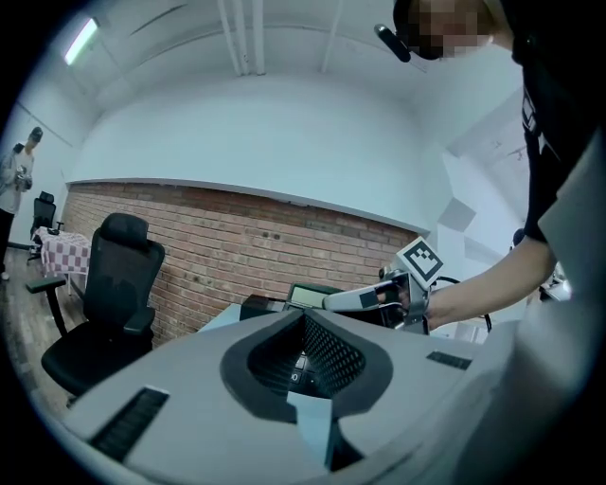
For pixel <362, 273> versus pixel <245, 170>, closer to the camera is pixel <245, 170>.
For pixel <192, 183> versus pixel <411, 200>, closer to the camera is pixel <192, 183>.
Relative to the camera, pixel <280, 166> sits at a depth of 76.7 cm.
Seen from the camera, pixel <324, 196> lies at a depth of 77.3 cm.
